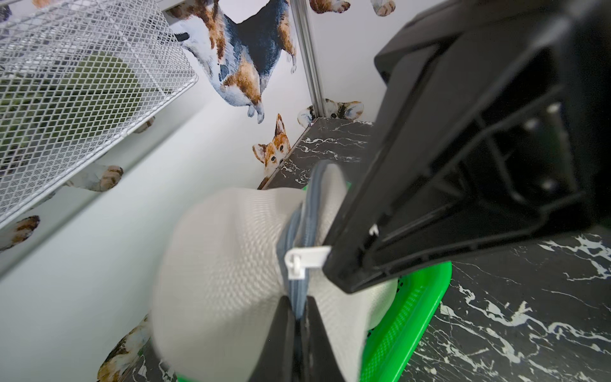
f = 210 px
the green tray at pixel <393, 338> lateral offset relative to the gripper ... 5 inches to the right
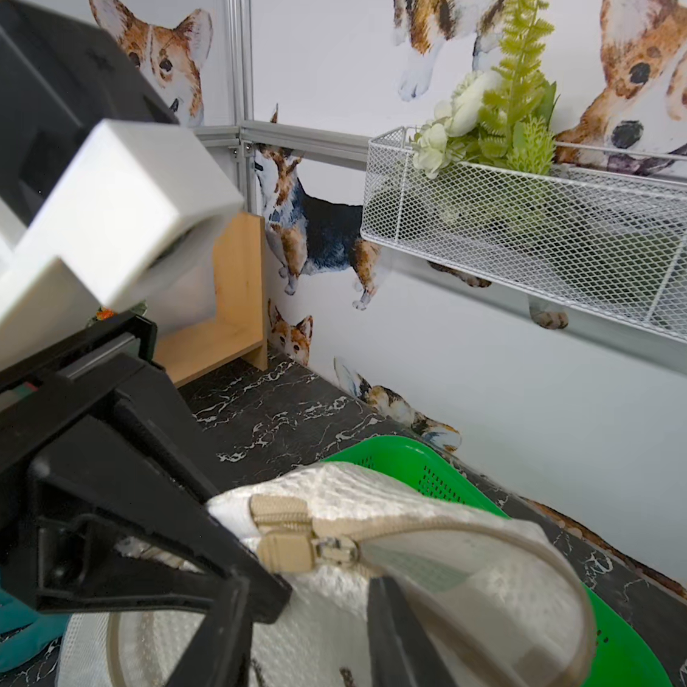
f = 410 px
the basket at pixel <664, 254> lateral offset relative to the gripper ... 11 inches to the right
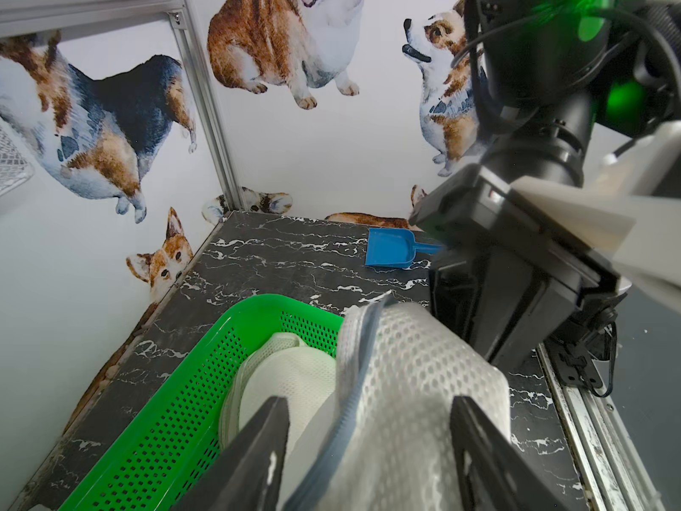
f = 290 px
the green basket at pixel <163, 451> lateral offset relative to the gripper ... 10 inches to the left
